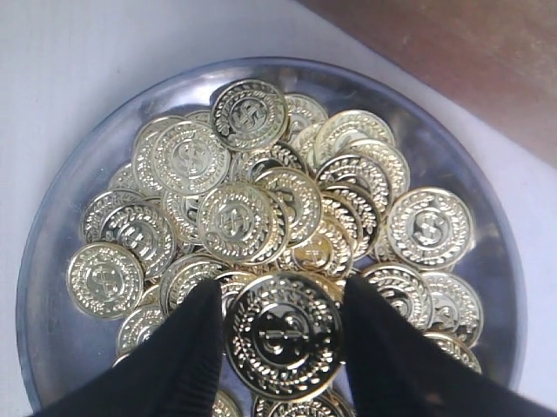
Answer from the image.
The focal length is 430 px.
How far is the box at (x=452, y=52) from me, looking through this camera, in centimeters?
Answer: Close to 16.0 centimeters.
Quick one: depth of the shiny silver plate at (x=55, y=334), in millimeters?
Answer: Roughly 183 millimeters.
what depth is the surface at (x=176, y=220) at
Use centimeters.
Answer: Somewhere near 18.5 centimeters.
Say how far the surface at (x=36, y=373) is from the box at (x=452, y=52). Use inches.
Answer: It's about 8.2 inches.
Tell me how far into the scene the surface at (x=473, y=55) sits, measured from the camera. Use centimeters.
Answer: Somewhere near 15.3 centimeters.
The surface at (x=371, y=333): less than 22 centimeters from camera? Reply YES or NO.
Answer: YES.
